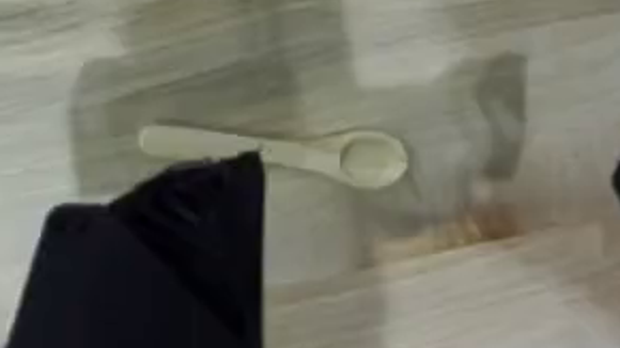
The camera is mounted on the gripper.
Query: Give me the depth of the spot at pixel column 255, row 22. [meters] Number only.
Result: 0.313
Query: Identify the one closer to the camera: the spot at pixel column 165, row 75 or the spot at pixel column 589, row 216.
Result: spot at pixel column 165, row 75
Query: I'd like to know the distance between the spot at pixel column 180, row 37 and the spot at pixel column 165, row 75. [meters] Number only.
Result: 0.017
Query: From the camera, how far is the spot at pixel column 415, row 310 in meters? Number only.
Result: 0.357
Query: Need depth of the spot at pixel column 180, row 37 from the camera. [meters] Number only.
Result: 0.308
Query: Does the spot at pixel column 93, row 22 sit beyond the 0.17 m mark from the camera? True or false?
Result: true
Query: Let me know the depth of the spot at pixel column 413, row 35. [meters] Number only.
Result: 0.327
